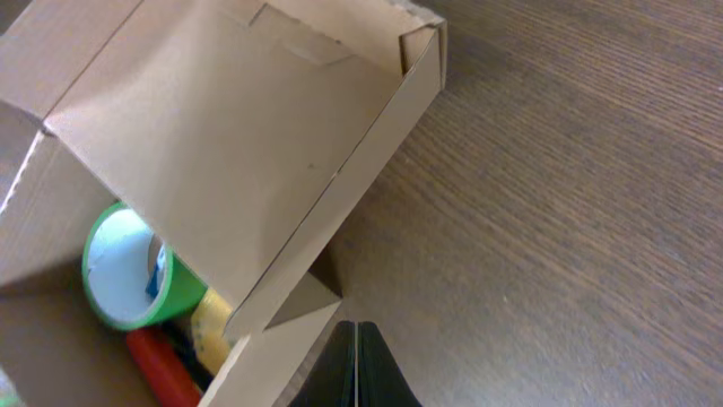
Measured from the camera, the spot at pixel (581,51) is 8.3 inches away.
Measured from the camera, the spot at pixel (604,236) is 7.8 inches away.
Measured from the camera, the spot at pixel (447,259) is 9.0 inches away.
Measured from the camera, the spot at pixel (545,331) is 8.1 inches away.
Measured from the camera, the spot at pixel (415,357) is 9.0 inches away.
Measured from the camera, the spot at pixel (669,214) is 7.5 inches away.
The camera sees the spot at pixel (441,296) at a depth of 8.9 inches.
